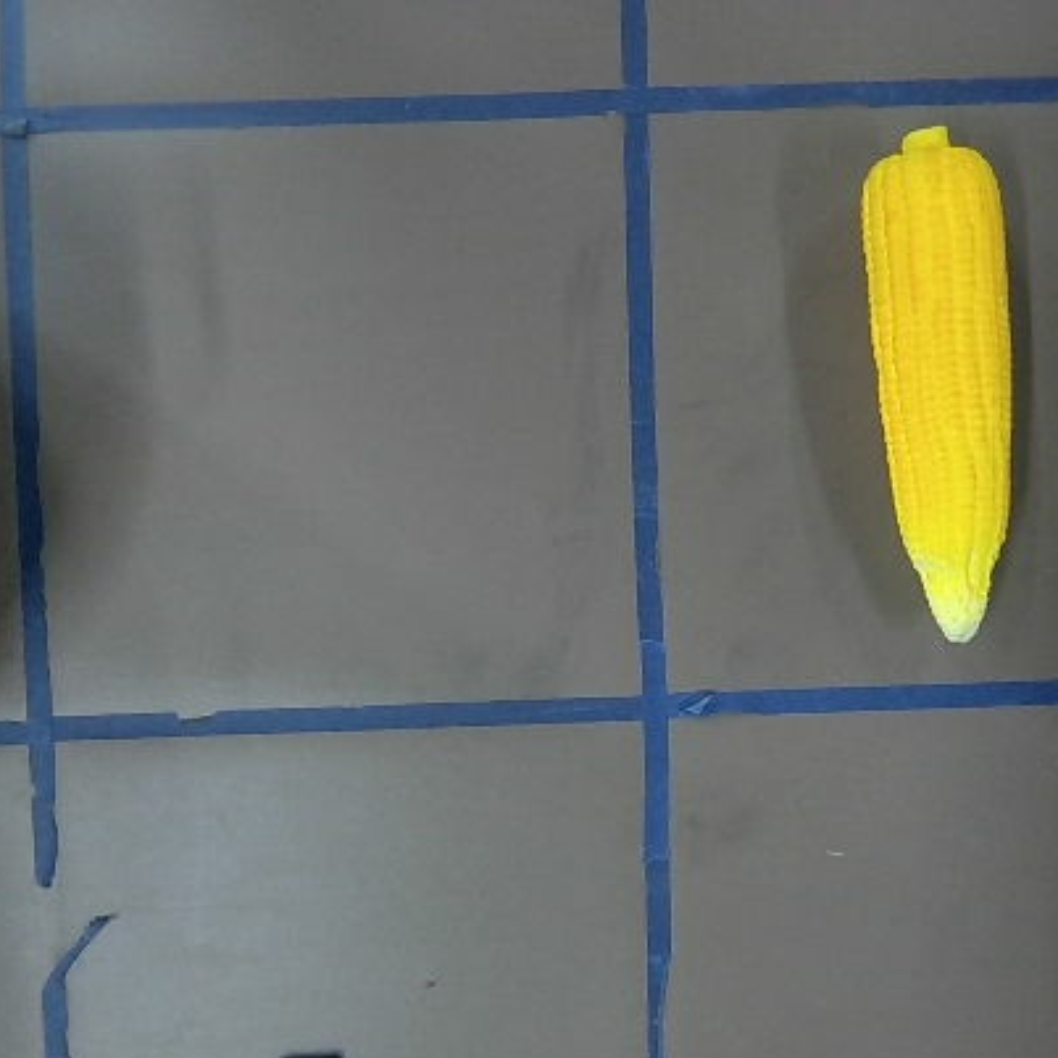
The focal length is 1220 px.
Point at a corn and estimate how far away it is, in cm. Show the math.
Position in the image: (935, 243)
Opposite edges: (927, 130), (961, 639)
Size in the image = √((961 - 927)² + (639 - 130)²) = 510 px
Real size ≈ 18.8 cm
Depth = focal length · real size / size in the image = 1220 · 18.8 / 510 = 45.0 cm
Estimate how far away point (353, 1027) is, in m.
0.493
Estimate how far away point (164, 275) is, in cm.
47.4
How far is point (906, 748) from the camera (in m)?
0.491
